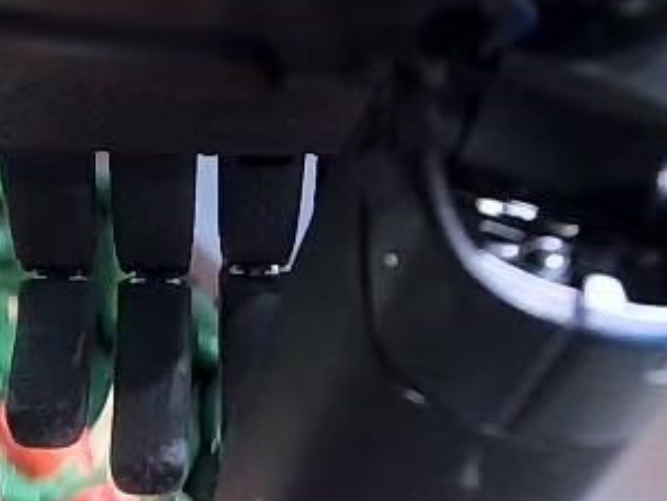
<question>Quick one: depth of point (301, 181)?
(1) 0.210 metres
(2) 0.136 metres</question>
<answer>2</answer>
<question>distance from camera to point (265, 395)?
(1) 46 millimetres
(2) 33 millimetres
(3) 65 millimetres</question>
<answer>3</answer>
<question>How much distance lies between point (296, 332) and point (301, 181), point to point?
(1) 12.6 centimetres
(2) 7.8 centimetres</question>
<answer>2</answer>
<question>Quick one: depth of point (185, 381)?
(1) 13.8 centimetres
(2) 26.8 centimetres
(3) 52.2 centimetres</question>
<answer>1</answer>
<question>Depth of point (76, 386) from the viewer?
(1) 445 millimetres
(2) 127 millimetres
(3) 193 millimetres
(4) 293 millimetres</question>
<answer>2</answer>
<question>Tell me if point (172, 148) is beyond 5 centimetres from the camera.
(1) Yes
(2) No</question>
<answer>1</answer>
